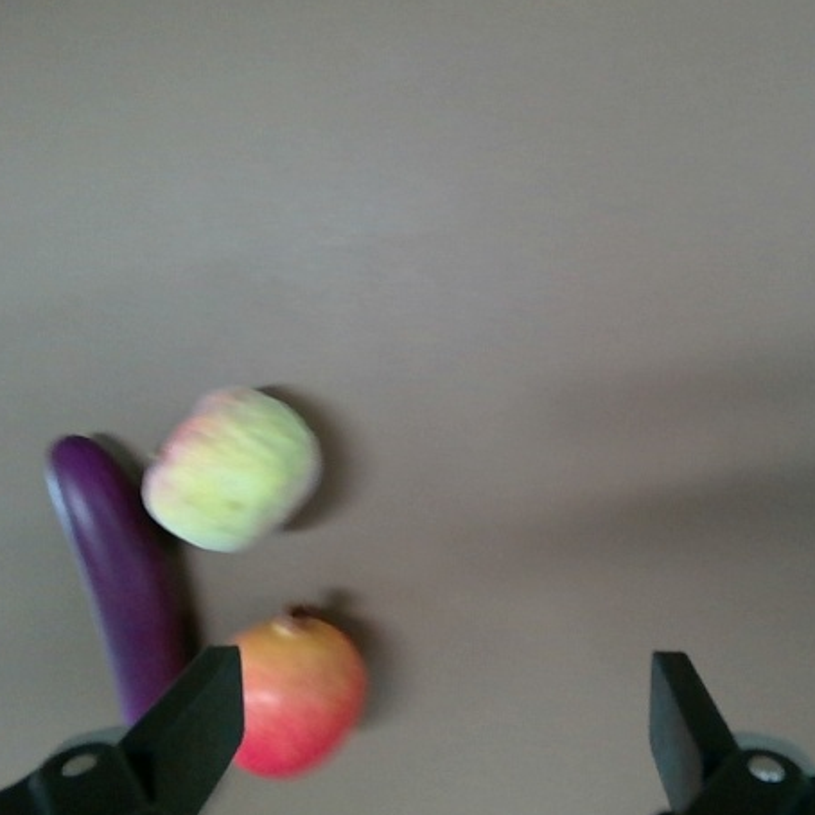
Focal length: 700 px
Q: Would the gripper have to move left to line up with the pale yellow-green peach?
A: Yes.
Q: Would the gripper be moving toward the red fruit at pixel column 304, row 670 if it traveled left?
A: Yes.
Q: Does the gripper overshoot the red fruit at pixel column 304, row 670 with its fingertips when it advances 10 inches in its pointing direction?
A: Yes.
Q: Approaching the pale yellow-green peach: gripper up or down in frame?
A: Up.
